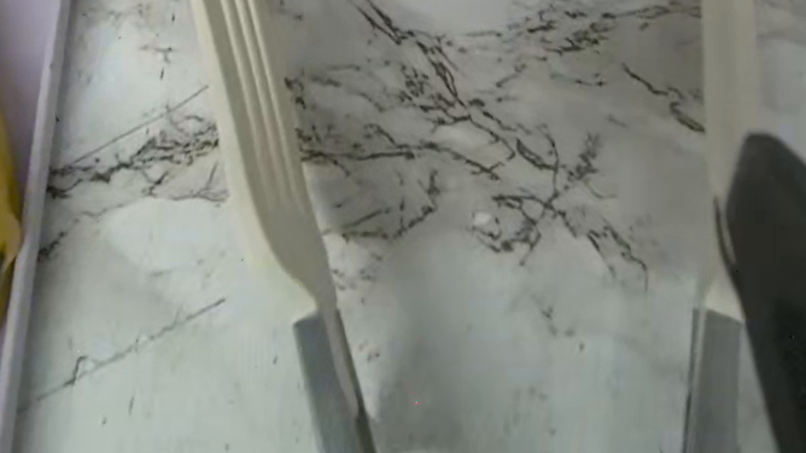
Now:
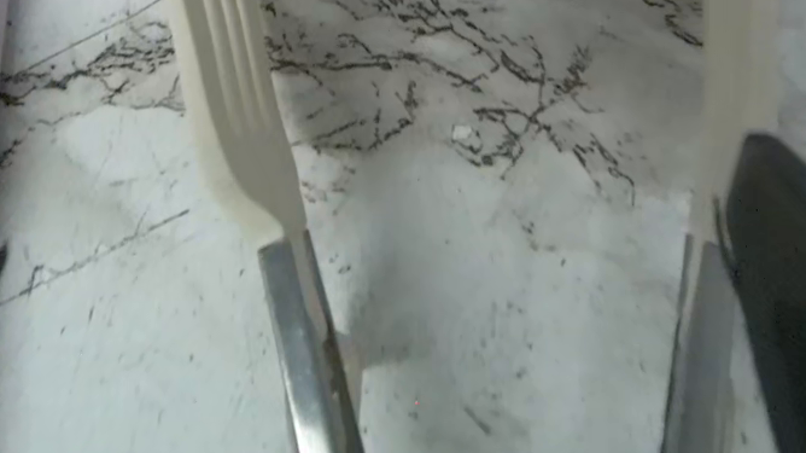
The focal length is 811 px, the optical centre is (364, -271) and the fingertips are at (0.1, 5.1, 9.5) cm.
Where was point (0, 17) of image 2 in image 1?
[50, 112]
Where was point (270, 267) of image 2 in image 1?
[304, 342]
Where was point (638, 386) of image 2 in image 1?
out of view
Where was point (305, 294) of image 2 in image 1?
[337, 370]
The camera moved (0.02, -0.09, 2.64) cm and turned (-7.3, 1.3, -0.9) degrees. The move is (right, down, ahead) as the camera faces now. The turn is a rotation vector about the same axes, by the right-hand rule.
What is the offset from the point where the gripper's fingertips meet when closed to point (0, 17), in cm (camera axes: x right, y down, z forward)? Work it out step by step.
Match in image 1: (50, 112)
Lens distortion: small
With the camera's turn undone = (50, 112) rotated by (7.3, -1.3, 0.9) degrees = (40, -10)
Parallax in x = 40 - 0 = 40 px
Pixels from centre = 40 - 364 = -324 px
Depth = (focal length × move right - pixels from centre × move ahead) / parallax = (811 × 0.02 - (-324) × 2.64) / 40 = (16.22 - (-855.36)) / 40 = 871.58 / 40 = 21.8 cm
Right of the camera ≈ -9.8 cm
Down from the camera ≈ 7.2 cm
From the fingertips = (right, down, depth) - fingertips = (-9.8, 7.2, 21.8) - (0.1, 5.1, 9.5) = (-9.9, 2.1, 12.3) cm
Is that point where the fingertips would close? no
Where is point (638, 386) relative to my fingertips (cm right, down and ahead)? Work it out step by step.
Match in image 1: out of view, so can't triangulate
Depth by eye ≈ 17.6 cm
Right of the camera ≈ 6.0 cm
Down from the camera ≈ 13.3 cm
From the fingertips = (right, down, depth) - fingertips = (6.0, 13.3, 17.6) - (0.1, 5.1, 9.5) = (5.9, 8.2, 8.1) cm
Is that point where the fingertips would close? no
